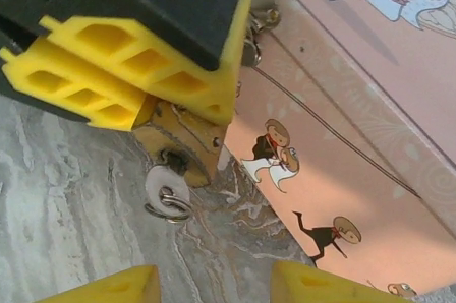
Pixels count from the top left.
From the tips of the fingers, how far forward along the approach axis is the small brass padlock @ (182, 135), in inches? About 1.2 inches
How do I reposition the tool tip sideways and up or down so it's aimed at the silver key @ (162, 187), in inches? Left by 0.6 inches, then up by 0.4 inches
Forward distance along the gripper's pointing direction, fingertips to the silver key @ (162, 187), in inches? About 1.0 inches
How far should you strafe to line up with the small brass padlock @ (182, 135), in inches? Left by 0.4 inches
